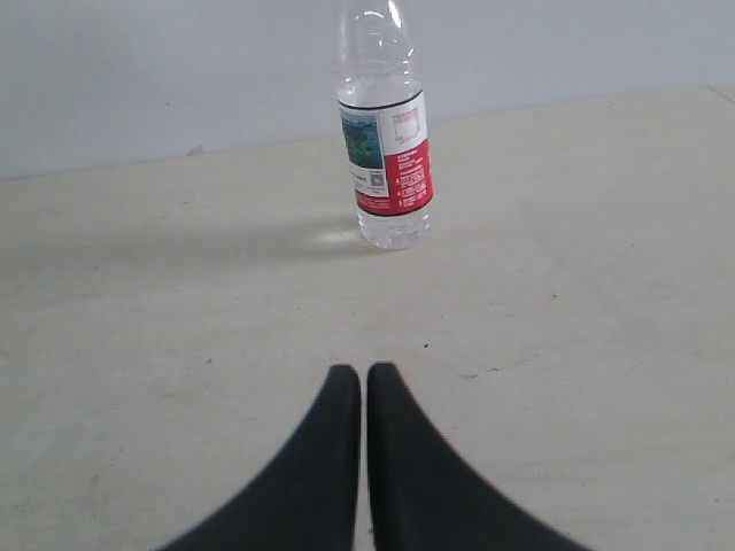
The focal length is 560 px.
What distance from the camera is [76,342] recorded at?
1.397 ft

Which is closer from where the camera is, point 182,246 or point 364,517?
point 364,517

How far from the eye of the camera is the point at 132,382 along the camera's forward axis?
0.383 m

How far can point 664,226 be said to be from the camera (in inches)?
17.42

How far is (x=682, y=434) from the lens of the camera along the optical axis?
298mm

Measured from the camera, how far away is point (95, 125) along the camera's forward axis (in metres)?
0.649

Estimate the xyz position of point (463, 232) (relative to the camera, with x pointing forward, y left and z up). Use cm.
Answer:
(47.3, -8.2, 1.7)

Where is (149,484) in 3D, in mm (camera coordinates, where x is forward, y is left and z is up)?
(316, 119, -129)

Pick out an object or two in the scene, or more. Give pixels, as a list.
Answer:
- water bottle (387, 172)

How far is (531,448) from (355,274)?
0.631 feet

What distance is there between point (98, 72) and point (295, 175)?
0.785 feet

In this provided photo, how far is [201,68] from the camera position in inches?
24.12

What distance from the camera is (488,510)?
0.067 meters

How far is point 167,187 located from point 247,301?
0.803ft

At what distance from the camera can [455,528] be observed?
0.204ft

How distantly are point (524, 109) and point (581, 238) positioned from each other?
10.33 inches

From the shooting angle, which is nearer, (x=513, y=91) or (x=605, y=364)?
(x=605, y=364)

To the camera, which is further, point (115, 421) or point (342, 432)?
point (115, 421)
